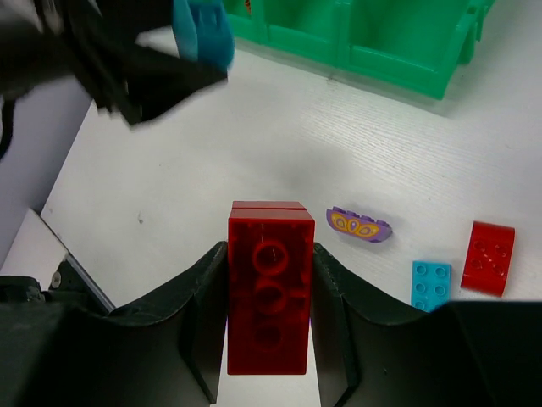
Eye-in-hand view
Please report the distance between the lens and the spot at x=236, y=262. (in centimetres) Leave out the unit.
12.2
Please report the distance between the lens and the spot at x=262, y=181. (in centimetres) Leave out the unit.
43.0
Please report the distance between the lens and the spot at x=365, y=206. (in centimetres) Leave out the unit.
35.9
